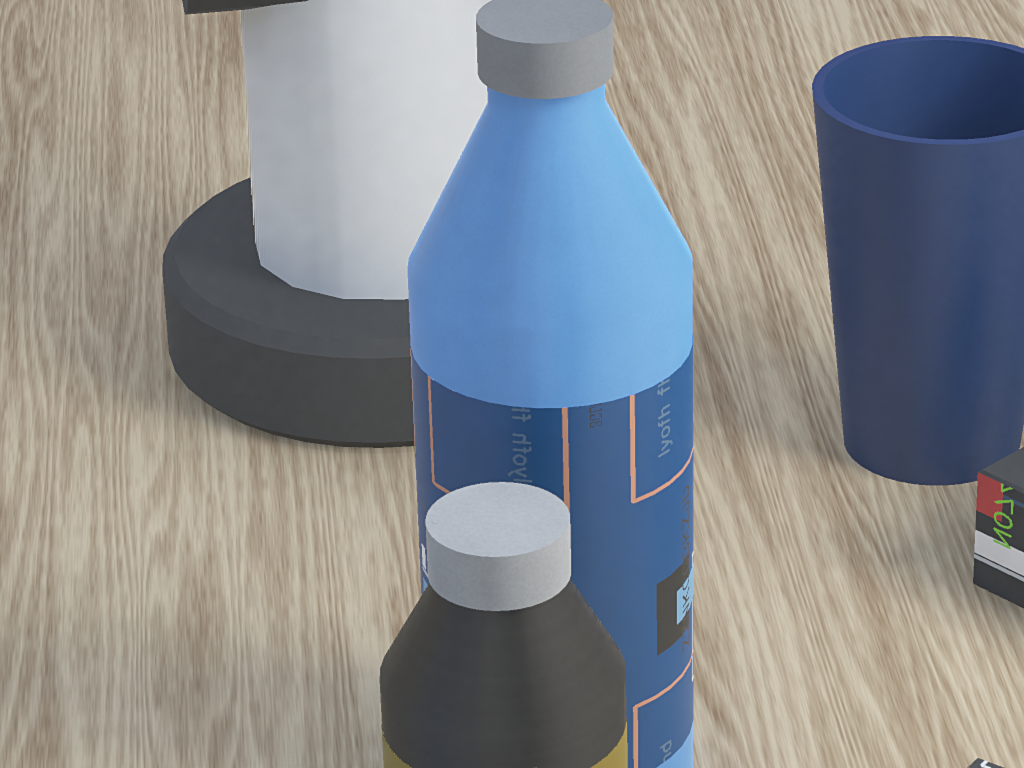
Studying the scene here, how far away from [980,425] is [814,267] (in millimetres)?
140

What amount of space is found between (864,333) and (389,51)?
0.496ft

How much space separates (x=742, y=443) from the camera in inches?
39.80

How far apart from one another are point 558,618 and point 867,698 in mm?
179

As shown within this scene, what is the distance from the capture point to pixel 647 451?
804 mm

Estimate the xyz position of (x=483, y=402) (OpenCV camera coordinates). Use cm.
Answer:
(-0.6, 0.4, 79.3)

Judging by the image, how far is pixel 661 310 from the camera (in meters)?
0.79

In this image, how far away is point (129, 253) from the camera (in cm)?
112.6

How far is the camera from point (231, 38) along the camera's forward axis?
127.3 centimetres

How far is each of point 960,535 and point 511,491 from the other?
0.813ft

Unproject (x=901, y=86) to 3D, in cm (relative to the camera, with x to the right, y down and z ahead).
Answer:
(10.8, -8.2, 98.9)

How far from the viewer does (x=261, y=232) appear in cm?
103.2

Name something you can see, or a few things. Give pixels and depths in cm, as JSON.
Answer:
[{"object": "cup", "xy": [926, 251], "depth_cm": 94.5}]

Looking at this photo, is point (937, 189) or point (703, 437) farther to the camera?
point (703, 437)

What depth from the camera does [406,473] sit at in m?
1.00

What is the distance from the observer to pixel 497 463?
79.9 cm

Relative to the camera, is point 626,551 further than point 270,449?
No

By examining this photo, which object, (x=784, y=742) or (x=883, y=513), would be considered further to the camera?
(x=883, y=513)
